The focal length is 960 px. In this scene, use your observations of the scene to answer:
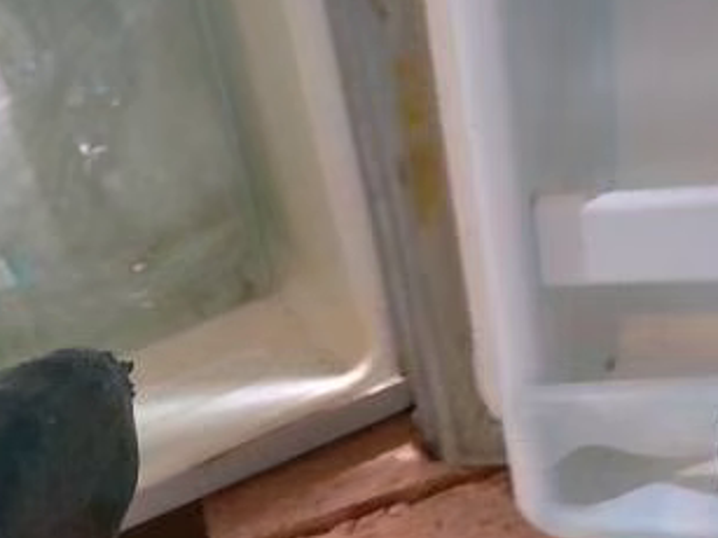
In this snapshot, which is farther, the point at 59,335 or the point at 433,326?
the point at 59,335

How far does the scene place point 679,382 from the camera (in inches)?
10.53

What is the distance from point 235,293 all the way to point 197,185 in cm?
6.5

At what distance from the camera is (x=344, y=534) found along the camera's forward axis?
0.44m

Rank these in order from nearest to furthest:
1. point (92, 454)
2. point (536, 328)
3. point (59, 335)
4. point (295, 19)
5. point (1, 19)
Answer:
point (92, 454) < point (536, 328) < point (295, 19) < point (1, 19) < point (59, 335)

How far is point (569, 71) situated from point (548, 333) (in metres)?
0.07

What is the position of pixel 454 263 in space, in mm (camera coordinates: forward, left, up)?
(339, -34, 1)

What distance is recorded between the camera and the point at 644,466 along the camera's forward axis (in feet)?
0.94

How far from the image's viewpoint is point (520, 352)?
0.27m

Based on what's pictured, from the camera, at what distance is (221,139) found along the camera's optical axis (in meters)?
0.46

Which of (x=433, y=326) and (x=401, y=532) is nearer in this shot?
(x=433, y=326)

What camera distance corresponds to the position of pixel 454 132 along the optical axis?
9.50 inches

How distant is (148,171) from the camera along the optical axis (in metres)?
0.46

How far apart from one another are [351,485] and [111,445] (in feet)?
1.24

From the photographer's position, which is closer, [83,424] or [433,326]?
[83,424]

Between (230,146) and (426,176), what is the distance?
17.2 cm

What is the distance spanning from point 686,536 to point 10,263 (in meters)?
0.32

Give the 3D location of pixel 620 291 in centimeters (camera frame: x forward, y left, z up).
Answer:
(26.2, -7.2, -0.6)

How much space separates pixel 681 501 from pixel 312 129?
0.20 meters

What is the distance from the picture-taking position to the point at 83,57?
1.373 feet

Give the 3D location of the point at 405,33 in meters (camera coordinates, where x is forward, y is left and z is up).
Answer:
(0.291, -0.014, 0.070)

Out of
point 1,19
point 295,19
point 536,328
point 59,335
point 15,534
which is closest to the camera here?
point 15,534

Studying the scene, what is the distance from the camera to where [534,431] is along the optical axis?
11.11 inches
